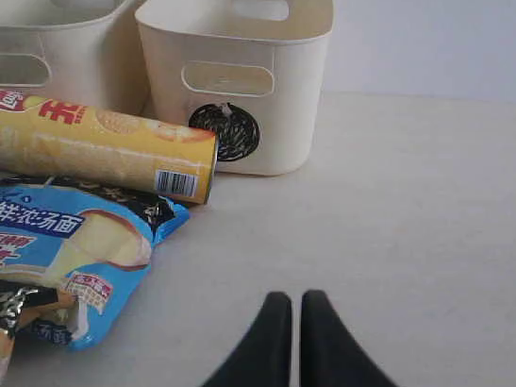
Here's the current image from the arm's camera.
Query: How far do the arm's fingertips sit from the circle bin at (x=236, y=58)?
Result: 31.8cm.
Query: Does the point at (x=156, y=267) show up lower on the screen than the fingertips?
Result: No.
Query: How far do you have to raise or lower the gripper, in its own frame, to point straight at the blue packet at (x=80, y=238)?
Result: Down by 6.7cm.
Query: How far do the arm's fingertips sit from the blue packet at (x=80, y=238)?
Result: 25.5cm.
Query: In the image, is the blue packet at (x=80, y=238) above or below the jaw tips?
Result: Above.
